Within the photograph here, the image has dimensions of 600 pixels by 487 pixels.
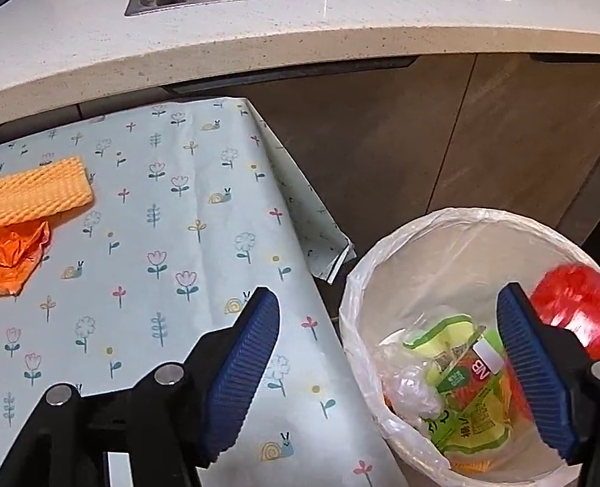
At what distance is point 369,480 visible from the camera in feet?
0.658

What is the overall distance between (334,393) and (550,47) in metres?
0.552

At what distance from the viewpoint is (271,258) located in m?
0.293

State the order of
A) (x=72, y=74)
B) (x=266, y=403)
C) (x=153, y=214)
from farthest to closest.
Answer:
1. (x=72, y=74)
2. (x=153, y=214)
3. (x=266, y=403)

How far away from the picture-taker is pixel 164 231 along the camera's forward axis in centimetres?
30.8

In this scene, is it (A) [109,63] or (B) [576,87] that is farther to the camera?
(B) [576,87]

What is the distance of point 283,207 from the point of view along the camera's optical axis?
33.2cm

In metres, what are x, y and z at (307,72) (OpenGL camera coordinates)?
(0.004, 0.184, -0.421)

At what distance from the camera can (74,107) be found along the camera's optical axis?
0.393 meters

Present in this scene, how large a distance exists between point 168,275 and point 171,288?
0.42 inches

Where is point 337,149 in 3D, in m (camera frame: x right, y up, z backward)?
(0.050, 0.127, -0.549)

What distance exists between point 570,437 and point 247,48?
1.349 ft

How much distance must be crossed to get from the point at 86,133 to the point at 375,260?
12.48 inches

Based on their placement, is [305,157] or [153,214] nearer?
[153,214]

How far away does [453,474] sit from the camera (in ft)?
0.704

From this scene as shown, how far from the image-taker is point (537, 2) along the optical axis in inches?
20.25

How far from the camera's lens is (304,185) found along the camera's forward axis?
0.533 m

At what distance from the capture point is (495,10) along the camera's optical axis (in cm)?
45.9

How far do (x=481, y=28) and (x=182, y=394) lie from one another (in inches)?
20.19

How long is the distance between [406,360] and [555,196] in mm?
741

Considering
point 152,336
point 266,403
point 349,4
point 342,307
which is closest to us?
point 266,403

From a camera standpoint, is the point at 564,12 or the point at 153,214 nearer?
the point at 153,214

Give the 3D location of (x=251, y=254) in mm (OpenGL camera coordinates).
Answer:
(-35, -8, -295)
